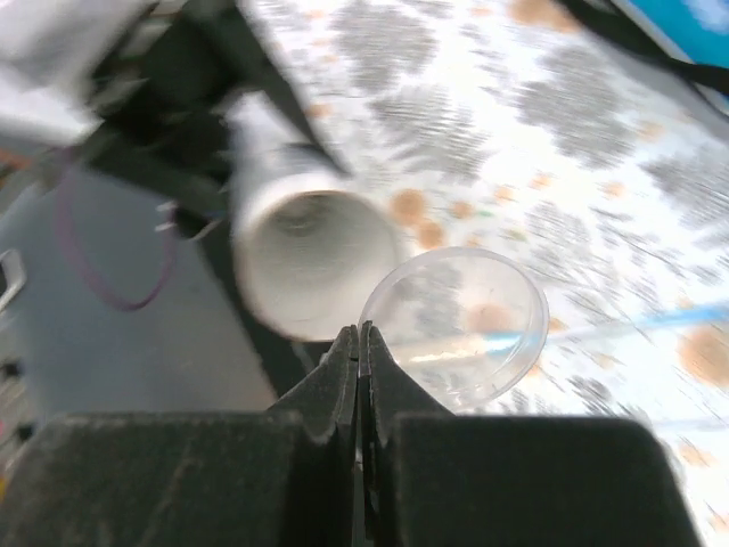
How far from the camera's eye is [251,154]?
268mm

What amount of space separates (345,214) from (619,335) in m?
0.29

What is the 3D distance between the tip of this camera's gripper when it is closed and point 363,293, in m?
0.05

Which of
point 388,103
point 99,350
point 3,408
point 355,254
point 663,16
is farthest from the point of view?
point 3,408

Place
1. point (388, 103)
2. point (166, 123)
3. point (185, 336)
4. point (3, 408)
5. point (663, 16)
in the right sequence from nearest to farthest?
point (166, 123) < point (663, 16) < point (388, 103) < point (185, 336) < point (3, 408)

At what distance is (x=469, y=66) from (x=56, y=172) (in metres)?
0.68

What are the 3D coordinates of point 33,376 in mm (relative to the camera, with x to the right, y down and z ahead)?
(-505, 149, 674)

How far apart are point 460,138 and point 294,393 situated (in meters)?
0.42

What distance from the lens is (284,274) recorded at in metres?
0.19

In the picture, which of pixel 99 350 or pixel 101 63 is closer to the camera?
pixel 101 63

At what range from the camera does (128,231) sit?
637 millimetres

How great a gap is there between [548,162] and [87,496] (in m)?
0.45

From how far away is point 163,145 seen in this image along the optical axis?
0.828 feet

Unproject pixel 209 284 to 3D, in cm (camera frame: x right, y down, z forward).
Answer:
(-19.5, 0.7, 55.8)

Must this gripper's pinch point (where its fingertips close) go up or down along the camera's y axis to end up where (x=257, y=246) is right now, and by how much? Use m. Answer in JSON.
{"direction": "up", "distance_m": 0.031}

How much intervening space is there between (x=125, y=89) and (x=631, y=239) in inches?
15.10

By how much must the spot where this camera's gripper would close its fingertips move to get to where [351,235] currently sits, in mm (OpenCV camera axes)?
(-4, -37, 42)

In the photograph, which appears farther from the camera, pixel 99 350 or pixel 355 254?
pixel 99 350

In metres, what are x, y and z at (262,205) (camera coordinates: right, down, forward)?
(-0.039, -0.027, 0.169)

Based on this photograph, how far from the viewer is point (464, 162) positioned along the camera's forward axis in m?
0.45

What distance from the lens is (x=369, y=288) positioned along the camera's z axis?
195mm

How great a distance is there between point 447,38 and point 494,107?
0.348 feet

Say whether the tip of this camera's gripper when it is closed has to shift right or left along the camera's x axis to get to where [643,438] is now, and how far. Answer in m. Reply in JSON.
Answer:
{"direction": "right", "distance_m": 0.022}

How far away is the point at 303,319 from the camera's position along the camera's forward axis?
0.605 feet

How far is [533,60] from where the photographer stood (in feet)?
1.45

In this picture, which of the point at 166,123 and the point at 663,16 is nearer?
the point at 166,123

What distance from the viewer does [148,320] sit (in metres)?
0.59
